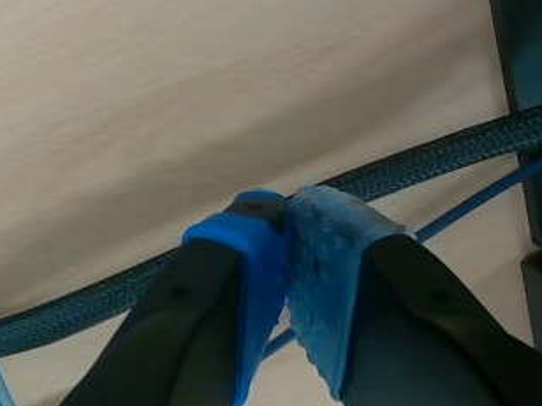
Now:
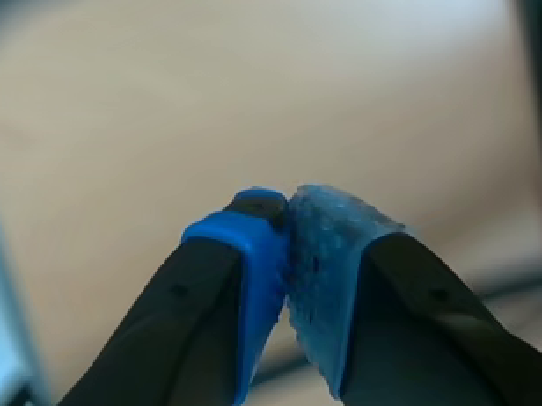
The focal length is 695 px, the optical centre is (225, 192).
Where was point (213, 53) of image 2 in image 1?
out of view
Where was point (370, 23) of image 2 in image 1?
out of view
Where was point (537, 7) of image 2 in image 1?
out of view
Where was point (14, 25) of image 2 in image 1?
out of view
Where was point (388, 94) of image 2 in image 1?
out of view
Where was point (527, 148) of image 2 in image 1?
out of view
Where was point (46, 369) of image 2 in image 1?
out of view
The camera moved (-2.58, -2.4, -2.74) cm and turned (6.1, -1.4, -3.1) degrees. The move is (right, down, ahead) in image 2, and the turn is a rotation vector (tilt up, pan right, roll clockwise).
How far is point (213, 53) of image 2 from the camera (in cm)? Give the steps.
Same point in image 1: out of view, so can't triangulate
Depth by eye: about 27.8 cm
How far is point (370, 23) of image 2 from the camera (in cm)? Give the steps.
Same point in image 1: out of view, so can't triangulate
Depth by eye: about 28.2 cm
